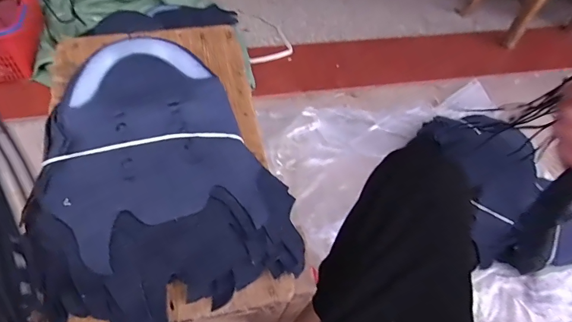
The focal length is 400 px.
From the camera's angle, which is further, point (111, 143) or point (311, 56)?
point (311, 56)

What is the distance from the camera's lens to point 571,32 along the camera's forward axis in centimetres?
124.6

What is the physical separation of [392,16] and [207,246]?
1.229 metres

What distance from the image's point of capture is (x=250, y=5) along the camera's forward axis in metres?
1.266

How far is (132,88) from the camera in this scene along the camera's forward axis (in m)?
0.400

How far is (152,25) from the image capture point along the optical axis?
1.046m

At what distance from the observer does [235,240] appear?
0.357m

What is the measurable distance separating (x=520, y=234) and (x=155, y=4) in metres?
1.111

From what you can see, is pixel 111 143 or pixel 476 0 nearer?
pixel 111 143

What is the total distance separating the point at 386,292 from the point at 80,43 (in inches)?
20.35

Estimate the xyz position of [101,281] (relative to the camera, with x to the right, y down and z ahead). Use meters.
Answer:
(-0.156, 0.101, 0.325)

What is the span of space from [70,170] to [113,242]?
0.082 meters

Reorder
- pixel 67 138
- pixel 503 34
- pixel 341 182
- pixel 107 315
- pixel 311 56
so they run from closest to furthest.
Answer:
pixel 107 315, pixel 67 138, pixel 341 182, pixel 311 56, pixel 503 34

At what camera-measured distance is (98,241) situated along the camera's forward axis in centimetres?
33.3

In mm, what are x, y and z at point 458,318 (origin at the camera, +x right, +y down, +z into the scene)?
(195, 181, 478)

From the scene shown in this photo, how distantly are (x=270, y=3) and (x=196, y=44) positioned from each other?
84.3 centimetres

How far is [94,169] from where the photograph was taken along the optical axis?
1.171ft

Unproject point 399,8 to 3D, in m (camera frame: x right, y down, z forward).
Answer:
(0.382, -0.521, 1.385)

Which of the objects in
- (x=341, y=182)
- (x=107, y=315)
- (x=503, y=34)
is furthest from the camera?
(x=503, y=34)

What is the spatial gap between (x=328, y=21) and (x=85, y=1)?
0.739 metres

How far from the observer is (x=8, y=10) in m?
0.976

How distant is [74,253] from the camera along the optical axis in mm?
328

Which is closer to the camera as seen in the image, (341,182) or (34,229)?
(34,229)
